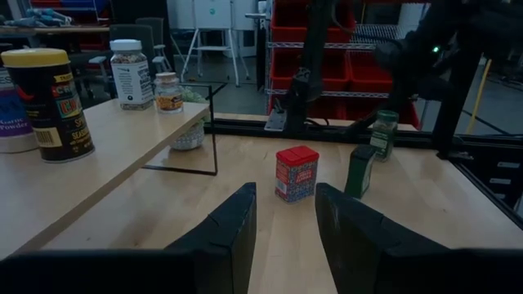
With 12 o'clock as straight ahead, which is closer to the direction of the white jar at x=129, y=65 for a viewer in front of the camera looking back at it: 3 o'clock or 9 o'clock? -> 3 o'clock
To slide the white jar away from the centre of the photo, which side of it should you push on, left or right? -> right
